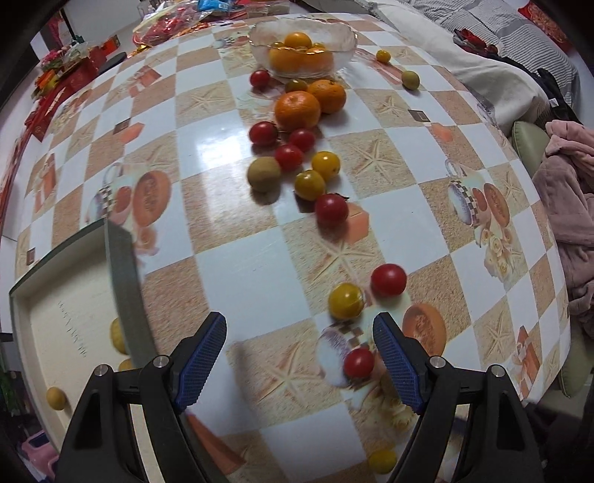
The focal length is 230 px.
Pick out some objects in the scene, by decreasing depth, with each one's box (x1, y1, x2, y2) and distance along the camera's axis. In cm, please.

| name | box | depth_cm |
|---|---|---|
| red cherry tomato | [249, 69, 271, 89] | 18.1 |
| yellow cherry tomato | [285, 79, 308, 93] | 17.6 |
| red cherry tomato | [289, 129, 316, 152] | 16.1 |
| red cherry tomato | [248, 121, 278, 146] | 15.9 |
| red cherry tomato | [274, 144, 303, 171] | 15.5 |
| yellow cherry tomato | [311, 151, 340, 181] | 15.5 |
| yellow cherry tomato | [294, 169, 326, 201] | 15.0 |
| brownish green fruit | [247, 156, 281, 192] | 14.6 |
| red cherry tomato | [314, 193, 349, 226] | 14.3 |
| red cherry tomato | [371, 263, 407, 296] | 13.7 |
| yellow cherry tomato | [328, 282, 364, 320] | 13.1 |
| red cherry tomato | [343, 347, 375, 379] | 12.6 |

